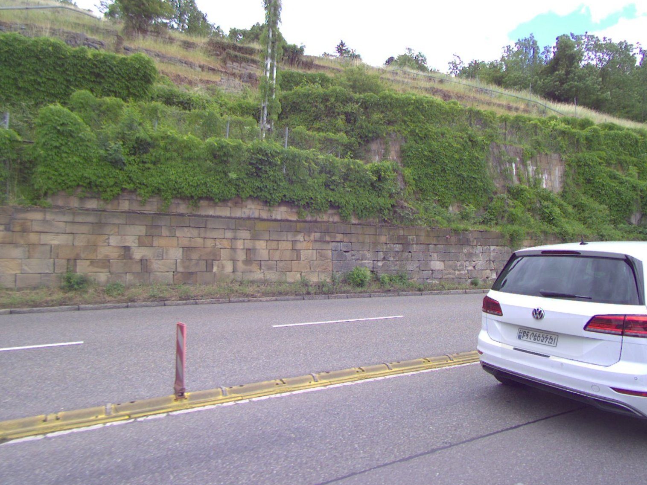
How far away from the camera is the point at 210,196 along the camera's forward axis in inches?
445

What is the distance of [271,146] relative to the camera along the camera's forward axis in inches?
473

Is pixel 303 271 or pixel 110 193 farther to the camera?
pixel 303 271

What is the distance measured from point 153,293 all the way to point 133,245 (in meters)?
1.27

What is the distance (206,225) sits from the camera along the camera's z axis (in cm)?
1091

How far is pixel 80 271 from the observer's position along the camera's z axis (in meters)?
9.33

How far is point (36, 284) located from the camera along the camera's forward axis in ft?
29.1

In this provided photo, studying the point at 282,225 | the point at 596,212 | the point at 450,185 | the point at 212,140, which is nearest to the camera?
the point at 212,140

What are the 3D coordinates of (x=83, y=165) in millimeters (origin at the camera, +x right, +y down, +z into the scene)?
(-5629, -1744, 9695)

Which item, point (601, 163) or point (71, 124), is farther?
point (601, 163)

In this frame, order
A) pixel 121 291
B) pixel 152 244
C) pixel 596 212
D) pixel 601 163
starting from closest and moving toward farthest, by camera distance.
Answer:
pixel 121 291
pixel 152 244
pixel 596 212
pixel 601 163

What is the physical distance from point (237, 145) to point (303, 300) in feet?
14.7

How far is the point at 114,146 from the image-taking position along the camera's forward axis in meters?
9.98

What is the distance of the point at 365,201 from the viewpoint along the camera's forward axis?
1374 centimetres

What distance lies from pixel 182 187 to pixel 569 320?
31.8 feet

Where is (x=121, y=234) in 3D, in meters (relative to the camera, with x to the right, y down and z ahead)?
(-4.81, -0.19, 9.85)

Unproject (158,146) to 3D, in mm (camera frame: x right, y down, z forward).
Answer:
(-4231, -2375, 10673)

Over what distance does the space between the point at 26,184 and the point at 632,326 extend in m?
11.8

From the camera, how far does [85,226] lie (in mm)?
9439

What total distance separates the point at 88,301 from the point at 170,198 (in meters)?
3.24

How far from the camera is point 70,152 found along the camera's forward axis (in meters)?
9.56

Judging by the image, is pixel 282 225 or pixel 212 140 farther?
pixel 282 225

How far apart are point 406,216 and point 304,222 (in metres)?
4.25
